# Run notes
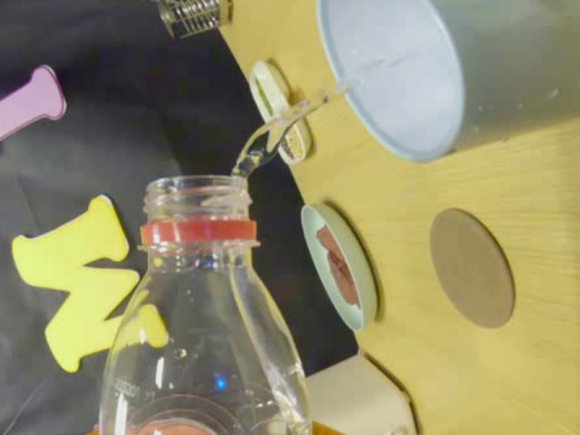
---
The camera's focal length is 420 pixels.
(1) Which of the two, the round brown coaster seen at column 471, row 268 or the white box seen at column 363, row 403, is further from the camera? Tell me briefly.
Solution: The farther one is the white box.
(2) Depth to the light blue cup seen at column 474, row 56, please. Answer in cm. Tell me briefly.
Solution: 10.0 cm, roughly.
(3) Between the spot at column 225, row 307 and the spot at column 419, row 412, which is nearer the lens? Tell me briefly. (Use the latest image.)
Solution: The nearer one is the spot at column 225, row 307.
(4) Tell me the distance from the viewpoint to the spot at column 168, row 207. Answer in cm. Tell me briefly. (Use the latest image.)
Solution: Roughly 10.2 cm.
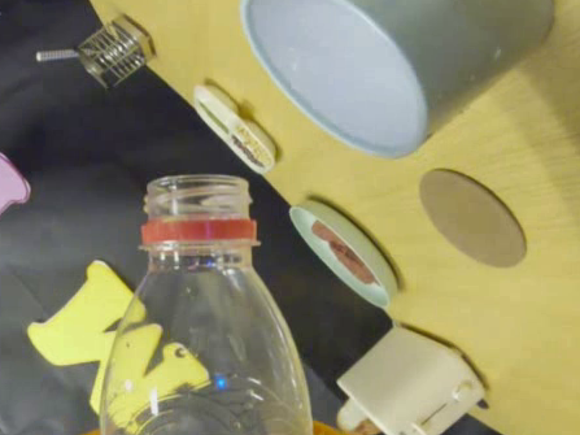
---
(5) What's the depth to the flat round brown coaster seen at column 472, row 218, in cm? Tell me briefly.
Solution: The depth is 30.7 cm.
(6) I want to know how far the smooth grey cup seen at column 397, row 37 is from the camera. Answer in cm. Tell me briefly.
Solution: Looks like 9.7 cm.
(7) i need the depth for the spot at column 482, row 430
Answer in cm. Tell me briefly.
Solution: Roughly 82.7 cm.
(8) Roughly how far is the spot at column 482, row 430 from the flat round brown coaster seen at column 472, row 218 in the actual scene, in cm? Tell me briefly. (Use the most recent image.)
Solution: That's roughly 83.8 cm.
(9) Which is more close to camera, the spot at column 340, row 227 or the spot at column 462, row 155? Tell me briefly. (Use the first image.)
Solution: The spot at column 462, row 155 is closer.
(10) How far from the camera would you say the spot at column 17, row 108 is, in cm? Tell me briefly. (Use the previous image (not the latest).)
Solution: That's 81.0 cm.
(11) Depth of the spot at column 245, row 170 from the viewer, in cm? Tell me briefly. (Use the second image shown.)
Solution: Looks like 83.9 cm.
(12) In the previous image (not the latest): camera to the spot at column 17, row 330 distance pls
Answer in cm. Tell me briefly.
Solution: The depth is 81.0 cm.
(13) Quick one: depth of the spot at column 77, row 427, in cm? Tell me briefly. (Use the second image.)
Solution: It's roughly 79.0 cm from the lens.
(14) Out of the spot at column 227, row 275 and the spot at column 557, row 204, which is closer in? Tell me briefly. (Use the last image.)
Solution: The spot at column 227, row 275.
